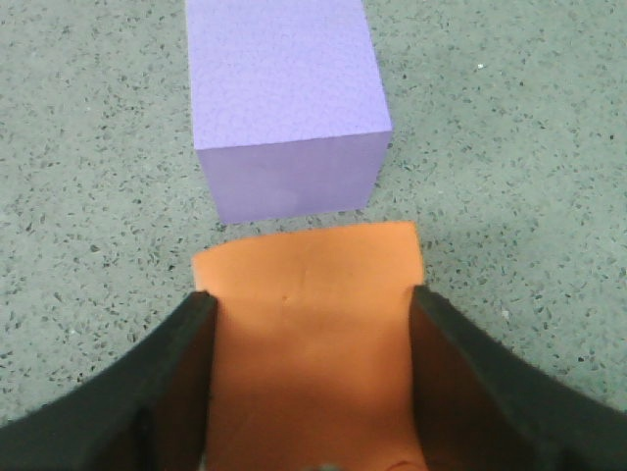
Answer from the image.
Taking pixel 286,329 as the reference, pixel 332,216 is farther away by 87 mm.
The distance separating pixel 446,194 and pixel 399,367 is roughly 109 mm.
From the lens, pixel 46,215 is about 195 mm away.
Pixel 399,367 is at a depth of 112 mm.
